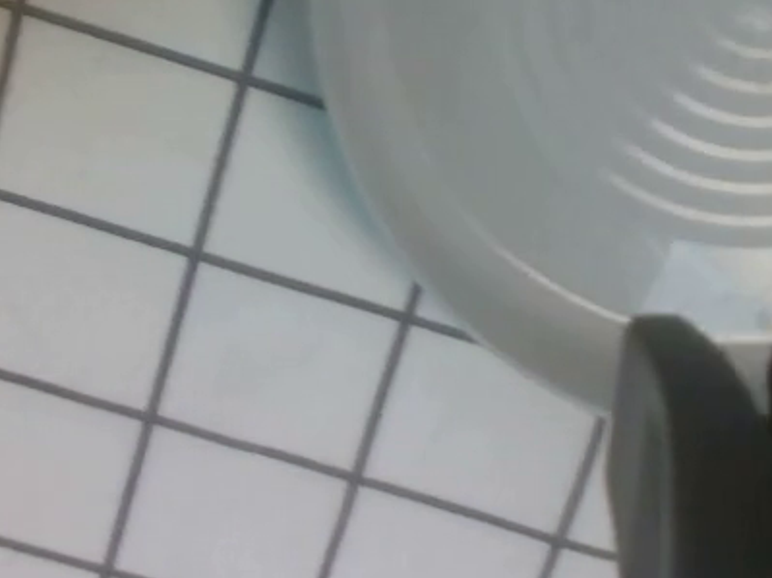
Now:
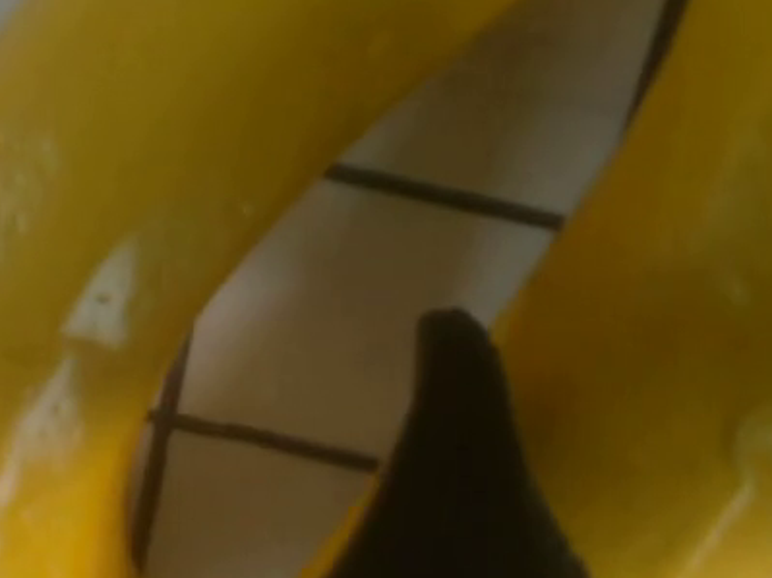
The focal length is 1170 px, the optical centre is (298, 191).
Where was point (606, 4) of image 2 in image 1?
out of view
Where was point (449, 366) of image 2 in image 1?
on the gripper
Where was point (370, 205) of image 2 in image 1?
out of view
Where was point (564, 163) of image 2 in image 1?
out of view
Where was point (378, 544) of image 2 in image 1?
on the gripper
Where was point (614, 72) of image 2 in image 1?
out of view
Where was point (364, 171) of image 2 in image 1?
out of view
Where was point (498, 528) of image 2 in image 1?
on the gripper
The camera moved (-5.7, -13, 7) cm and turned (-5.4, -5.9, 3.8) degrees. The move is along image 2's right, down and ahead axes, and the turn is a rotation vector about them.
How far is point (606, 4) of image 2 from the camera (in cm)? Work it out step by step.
Match in image 1: out of view, so can't triangulate
Depth by eye ≈ 13.8 cm
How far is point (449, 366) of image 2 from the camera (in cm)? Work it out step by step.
Match in image 1: it moves with the camera, so can't triangulate
Depth by eye ≈ 10.3 cm
